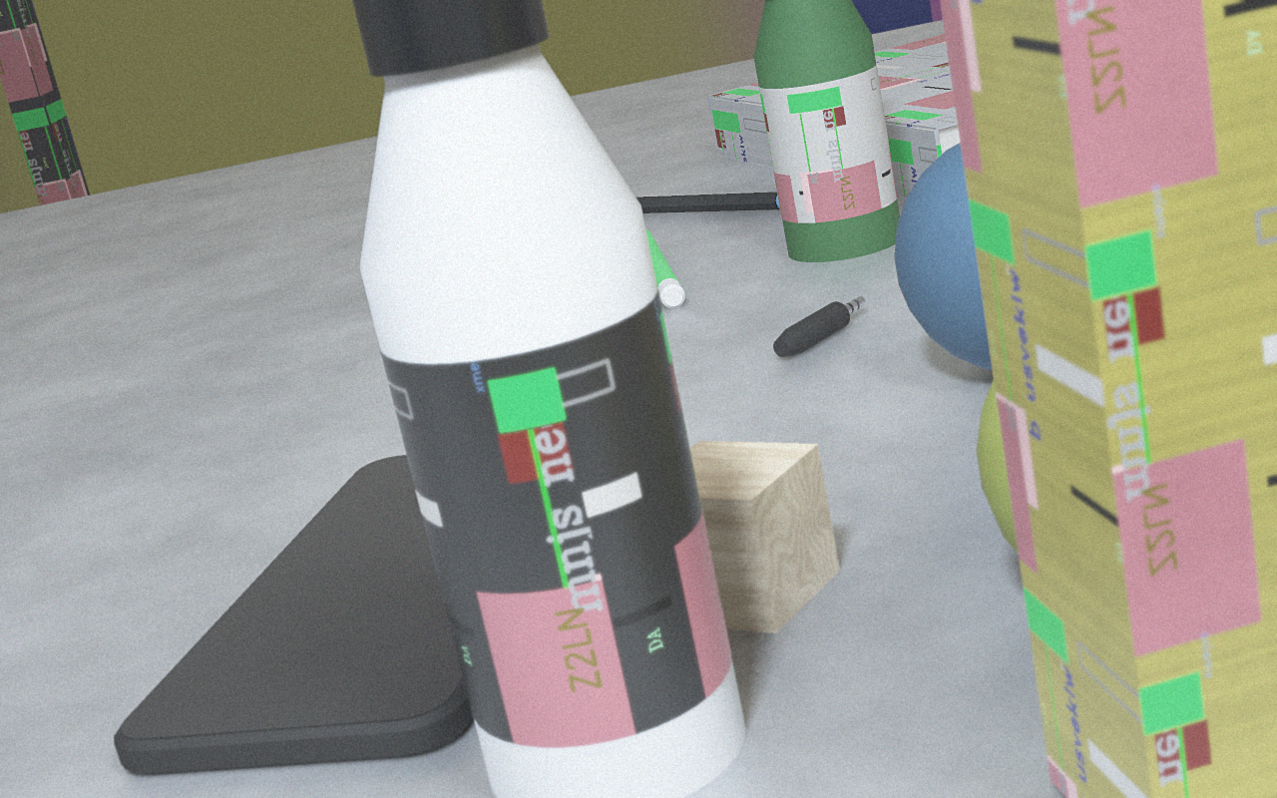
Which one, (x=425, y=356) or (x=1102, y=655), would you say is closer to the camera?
(x=1102, y=655)

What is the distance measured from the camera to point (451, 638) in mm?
367

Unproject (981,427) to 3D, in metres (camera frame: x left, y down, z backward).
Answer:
(-0.066, 0.005, -0.337)

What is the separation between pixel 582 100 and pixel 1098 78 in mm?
978

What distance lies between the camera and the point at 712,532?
0.357 m

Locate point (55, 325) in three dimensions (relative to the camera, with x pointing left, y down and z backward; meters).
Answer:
(0.269, -0.034, -0.804)

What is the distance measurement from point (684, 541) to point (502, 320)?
5.3cm

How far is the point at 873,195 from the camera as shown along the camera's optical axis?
0.630 m

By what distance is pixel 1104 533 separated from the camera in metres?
0.237

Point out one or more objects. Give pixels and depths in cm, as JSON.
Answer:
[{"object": "plug", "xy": [816, 327], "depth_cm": 53.7}, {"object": "bottle", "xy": [541, 415], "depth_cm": 28.0}]

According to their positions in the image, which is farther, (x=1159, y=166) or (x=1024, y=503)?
(x=1024, y=503)

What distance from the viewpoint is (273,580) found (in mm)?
420

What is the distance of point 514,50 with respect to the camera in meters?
0.275

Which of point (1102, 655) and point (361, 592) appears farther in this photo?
point (361, 592)

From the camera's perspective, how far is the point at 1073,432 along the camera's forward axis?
23.9 centimetres

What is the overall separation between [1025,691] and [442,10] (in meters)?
0.158

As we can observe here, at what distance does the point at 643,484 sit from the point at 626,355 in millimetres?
22

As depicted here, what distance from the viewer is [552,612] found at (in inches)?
11.43
